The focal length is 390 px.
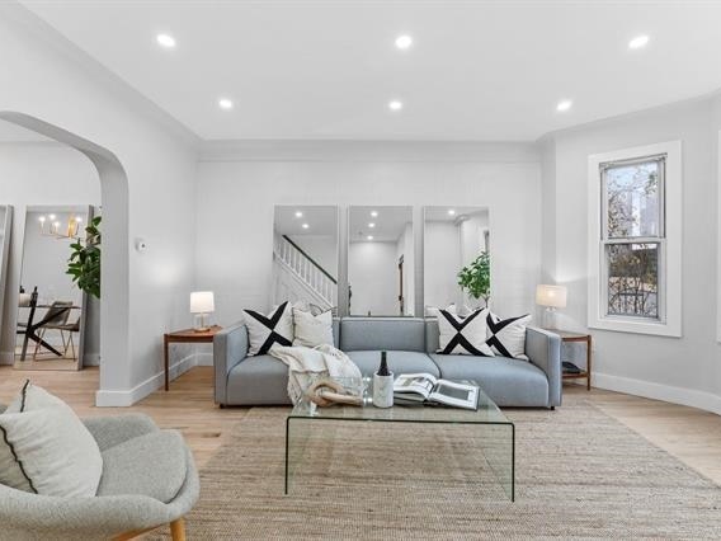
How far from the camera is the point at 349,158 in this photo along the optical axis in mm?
4626

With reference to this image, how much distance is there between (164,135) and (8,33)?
169cm

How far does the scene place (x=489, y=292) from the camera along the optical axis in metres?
4.52

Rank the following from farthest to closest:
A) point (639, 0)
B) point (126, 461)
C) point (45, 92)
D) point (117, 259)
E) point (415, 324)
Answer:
point (415, 324), point (117, 259), point (45, 92), point (639, 0), point (126, 461)

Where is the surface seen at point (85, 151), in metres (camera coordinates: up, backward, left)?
(0.95, -3.16, 2.19)

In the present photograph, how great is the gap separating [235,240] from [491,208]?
10.0ft

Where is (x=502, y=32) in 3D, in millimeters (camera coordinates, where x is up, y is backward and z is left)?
(1480, -2448, -880)

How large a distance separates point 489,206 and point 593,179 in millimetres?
1067

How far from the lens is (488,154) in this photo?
180 inches

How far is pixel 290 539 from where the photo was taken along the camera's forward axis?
69.7 inches

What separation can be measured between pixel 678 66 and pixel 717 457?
8.91ft

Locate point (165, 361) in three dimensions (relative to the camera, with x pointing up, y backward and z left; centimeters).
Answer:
(-86, -374, 184)

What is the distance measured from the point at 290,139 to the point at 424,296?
2341 millimetres

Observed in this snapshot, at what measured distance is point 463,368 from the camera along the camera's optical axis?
337 cm

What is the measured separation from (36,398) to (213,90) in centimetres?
267

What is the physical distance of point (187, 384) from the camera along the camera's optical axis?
4.05 metres

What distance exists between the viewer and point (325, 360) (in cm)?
335

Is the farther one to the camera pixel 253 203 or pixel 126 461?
pixel 253 203

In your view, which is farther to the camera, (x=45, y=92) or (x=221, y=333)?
(x=221, y=333)

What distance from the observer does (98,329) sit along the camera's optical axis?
15.7ft

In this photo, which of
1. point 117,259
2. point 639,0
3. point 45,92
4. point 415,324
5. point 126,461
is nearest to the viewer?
point 126,461

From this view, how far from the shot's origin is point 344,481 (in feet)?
7.31

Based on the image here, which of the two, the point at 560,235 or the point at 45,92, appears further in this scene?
the point at 560,235
